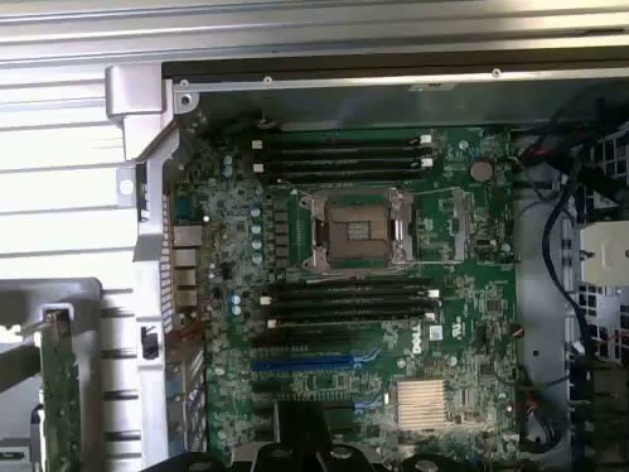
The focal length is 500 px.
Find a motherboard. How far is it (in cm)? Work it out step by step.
Pixel: (351, 285)
Edge pixels: (186, 292), (514, 298)
Size in pixels = √((514 − 186)² + (298 − 292)²) = 328 px
Actual size ≈ 29.4 cm
Depth = focal length × actual size ÷ size in pixels = 500 × 29.4 ÷ 328 = 44.8 cm
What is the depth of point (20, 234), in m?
0.47
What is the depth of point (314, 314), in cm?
44.3
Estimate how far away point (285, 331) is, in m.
0.45
